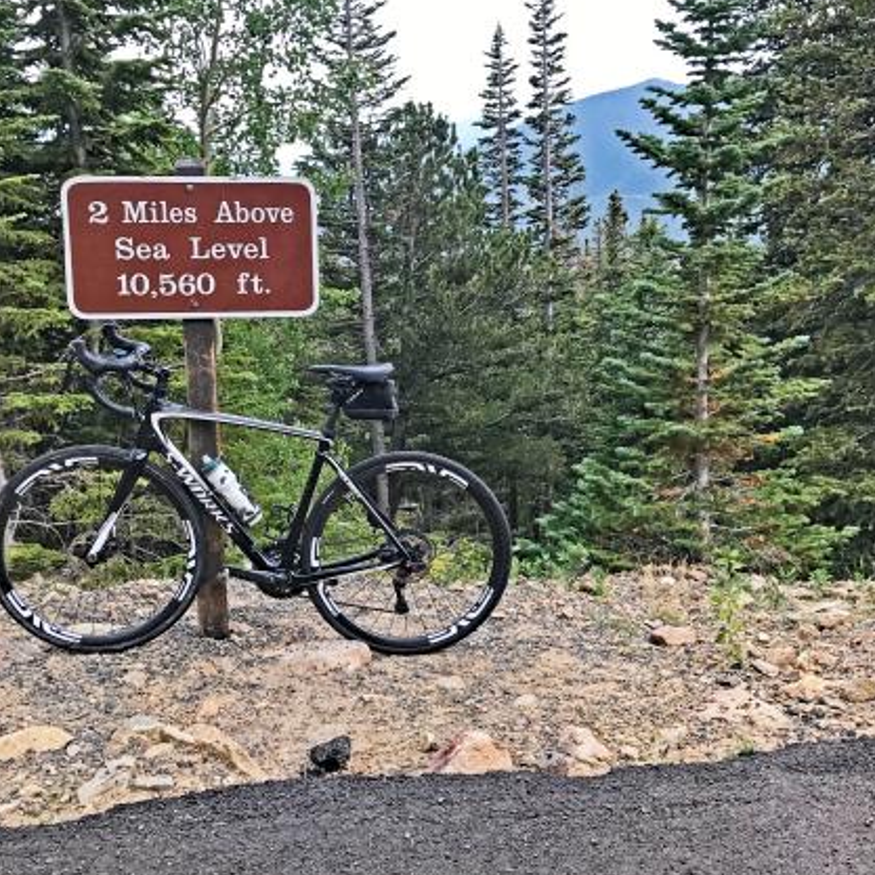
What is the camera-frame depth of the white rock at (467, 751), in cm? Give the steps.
Edges: (432, 765), (514, 765)
Actual size parallel to the image plane ≈ 27.5 cm
Apparent size = 514 - 432 = 82 px
Focal length ≈ 910 px
Depth = focal length × actual size / apparent size = 910 × 27.5 / 82 = 305.2 cm
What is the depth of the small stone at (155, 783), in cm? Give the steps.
Edges: (130, 783), (175, 783)
Actual size parallel to the image plane ≈ 14.5 cm
Apparent size = 175 - 130 = 45 px
Depth = focal length × actual size / apparent size = 910 × 14.5 / 45 = 293.2 cm
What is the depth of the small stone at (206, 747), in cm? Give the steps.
Edges: (158, 727), (264, 774)
Actual size parallel to the image plane ≈ 39.7 cm
Apparent size = √((264 - 158)² + (774 - 727)²) = 116 px
Depth = focal length × actual size / apparent size = 910 × 39.7 / 116 = 311.4 cm
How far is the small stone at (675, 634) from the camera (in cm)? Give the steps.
Edges: (649, 636), (696, 636)
Actual size parallel to the image plane ≈ 22.8 cm
Apparent size = 696 - 649 = 47 px
Depth = focal length × actual size / apparent size = 910 × 22.8 / 47 = 441.4 cm
